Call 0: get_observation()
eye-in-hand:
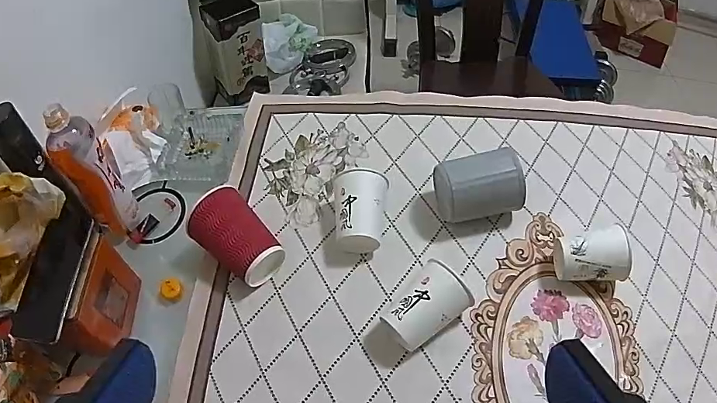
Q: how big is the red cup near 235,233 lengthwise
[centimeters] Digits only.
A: 12.7
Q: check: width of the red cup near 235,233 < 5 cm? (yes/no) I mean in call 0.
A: no
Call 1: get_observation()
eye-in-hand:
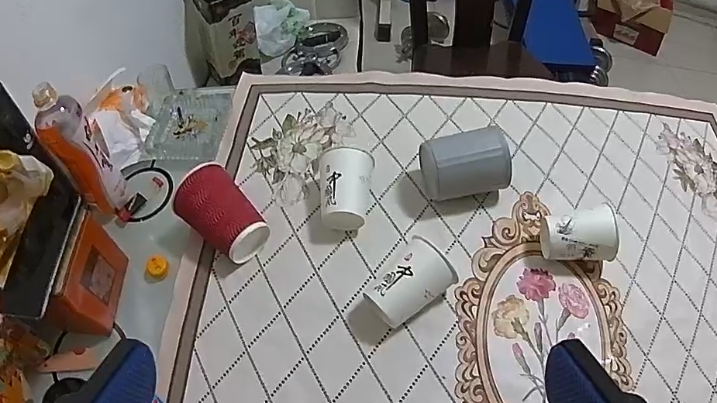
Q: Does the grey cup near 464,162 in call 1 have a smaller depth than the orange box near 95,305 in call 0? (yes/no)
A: no
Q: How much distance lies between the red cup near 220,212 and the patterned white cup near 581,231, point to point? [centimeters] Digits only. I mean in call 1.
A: 43.4
